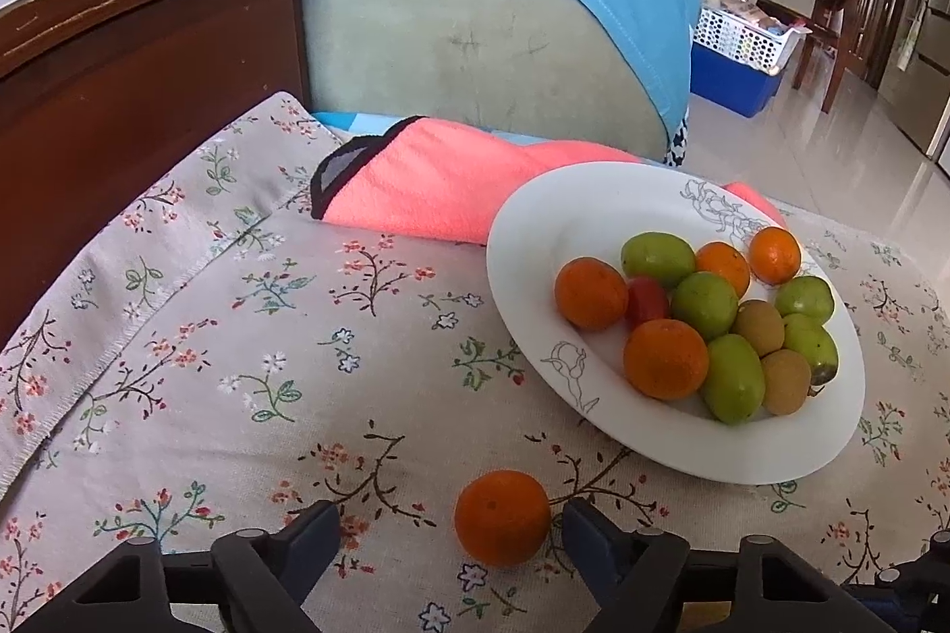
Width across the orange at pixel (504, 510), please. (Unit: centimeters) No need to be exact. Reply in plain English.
From the image, the width of the orange at pixel (504, 510) is estimated at 3 centimeters.
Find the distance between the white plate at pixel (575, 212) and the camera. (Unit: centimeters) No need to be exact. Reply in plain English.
The distance from the camera to the white plate at pixel (575, 212) is 25 centimeters.
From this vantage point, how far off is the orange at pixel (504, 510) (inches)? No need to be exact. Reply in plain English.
In camera coordinates, the orange at pixel (504, 510) has a depth of 6 inches.
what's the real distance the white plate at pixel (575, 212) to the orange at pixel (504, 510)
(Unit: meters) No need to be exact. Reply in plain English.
The distance of the white plate at pixel (575, 212) from the orange at pixel (504, 510) is about 0.17 meters.
